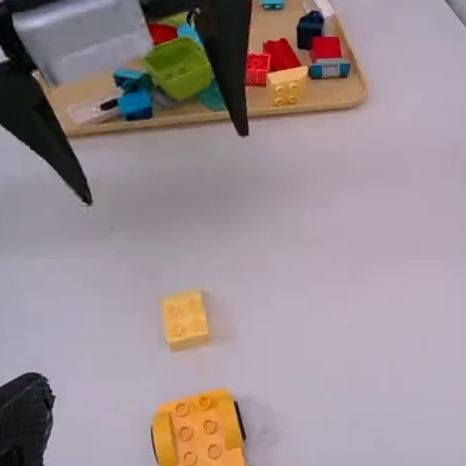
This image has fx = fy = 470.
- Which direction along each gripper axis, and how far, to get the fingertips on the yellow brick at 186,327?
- left: 6.8 cm / down: 15.1 cm / forward: 21.5 cm
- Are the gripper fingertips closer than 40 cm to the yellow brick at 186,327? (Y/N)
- Y
